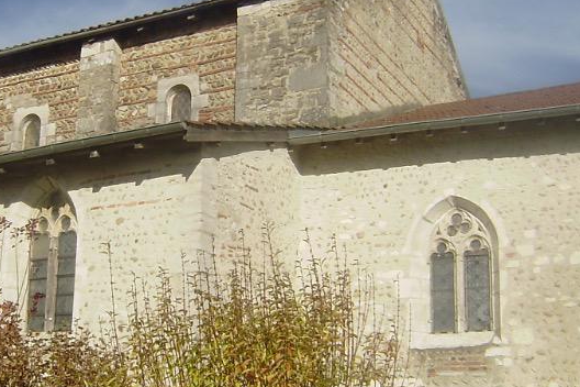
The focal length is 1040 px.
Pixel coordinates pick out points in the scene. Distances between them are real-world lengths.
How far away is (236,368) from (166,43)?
987 cm

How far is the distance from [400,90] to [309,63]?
11.6 ft

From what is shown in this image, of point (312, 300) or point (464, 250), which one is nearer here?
point (312, 300)

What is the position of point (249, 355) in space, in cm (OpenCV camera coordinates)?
(-33, 130, 846)

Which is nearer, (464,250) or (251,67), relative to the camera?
(464,250)

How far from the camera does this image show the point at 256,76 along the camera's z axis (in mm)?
16060

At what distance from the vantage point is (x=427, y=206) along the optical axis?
44.9ft

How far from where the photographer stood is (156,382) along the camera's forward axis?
8802 millimetres

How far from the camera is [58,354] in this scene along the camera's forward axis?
10028mm

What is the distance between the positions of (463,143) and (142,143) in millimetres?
4114

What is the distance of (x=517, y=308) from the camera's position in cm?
1286

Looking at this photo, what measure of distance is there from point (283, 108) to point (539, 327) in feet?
16.8

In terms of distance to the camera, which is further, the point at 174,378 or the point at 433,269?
the point at 433,269

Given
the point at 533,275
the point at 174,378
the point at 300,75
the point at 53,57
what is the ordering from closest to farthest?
the point at 174,378 < the point at 533,275 < the point at 300,75 < the point at 53,57

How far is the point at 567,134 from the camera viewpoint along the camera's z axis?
13.1 meters

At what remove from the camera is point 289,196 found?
14387 mm

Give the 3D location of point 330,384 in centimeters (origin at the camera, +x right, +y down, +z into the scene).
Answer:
(32, 156, 871)

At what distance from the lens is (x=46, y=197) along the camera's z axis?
14.5 m

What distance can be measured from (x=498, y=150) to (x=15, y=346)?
262 inches

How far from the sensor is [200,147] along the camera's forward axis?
1304cm

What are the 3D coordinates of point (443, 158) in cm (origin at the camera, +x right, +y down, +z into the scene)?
(196, -46, 1379)

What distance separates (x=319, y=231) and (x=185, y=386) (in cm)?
596

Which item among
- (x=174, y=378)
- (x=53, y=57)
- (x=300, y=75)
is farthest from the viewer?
(x=53, y=57)
